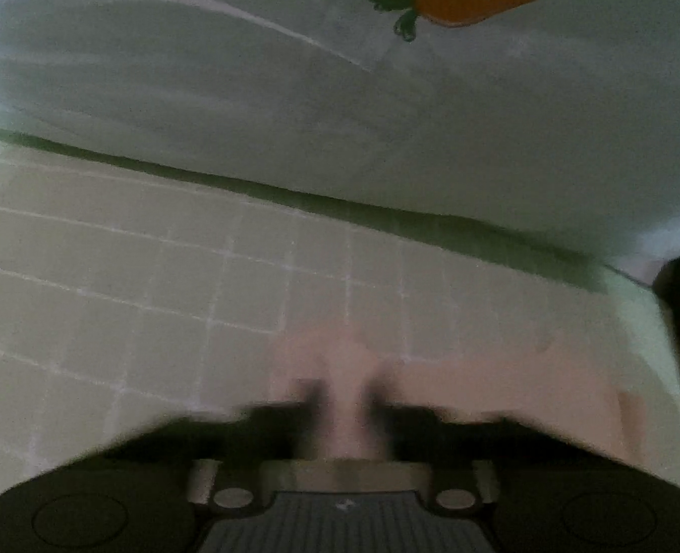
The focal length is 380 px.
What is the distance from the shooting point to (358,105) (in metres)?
0.200

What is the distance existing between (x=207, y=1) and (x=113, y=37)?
0.223 ft

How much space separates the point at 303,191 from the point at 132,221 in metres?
0.122

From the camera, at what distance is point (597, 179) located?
237 mm

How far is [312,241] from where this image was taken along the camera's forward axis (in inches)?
9.87

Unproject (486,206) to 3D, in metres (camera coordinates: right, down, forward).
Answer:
(0.116, -0.057, 0.277)

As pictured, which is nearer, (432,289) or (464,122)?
(464,122)

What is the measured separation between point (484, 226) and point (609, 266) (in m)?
0.236

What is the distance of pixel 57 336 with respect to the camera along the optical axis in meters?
0.155

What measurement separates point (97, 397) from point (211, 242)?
0.117 metres

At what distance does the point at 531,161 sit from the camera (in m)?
0.229

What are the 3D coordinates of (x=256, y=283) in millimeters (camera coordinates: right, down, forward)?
(-50, 4, 218)

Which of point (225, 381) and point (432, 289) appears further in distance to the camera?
point (432, 289)

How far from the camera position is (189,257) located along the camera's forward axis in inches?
8.35

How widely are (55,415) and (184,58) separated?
202 mm

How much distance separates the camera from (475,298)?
0.273 metres

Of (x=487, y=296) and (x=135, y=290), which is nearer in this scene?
(x=135, y=290)

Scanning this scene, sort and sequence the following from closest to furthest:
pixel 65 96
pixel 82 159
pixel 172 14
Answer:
1. pixel 172 14
2. pixel 65 96
3. pixel 82 159

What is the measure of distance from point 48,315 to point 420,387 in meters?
0.221

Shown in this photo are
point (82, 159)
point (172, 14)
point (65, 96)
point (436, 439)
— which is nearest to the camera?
point (436, 439)

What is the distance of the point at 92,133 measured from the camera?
0.219 m

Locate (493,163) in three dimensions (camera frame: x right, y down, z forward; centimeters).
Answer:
(10.6, -7.9, 23.5)

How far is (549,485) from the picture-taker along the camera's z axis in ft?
0.177
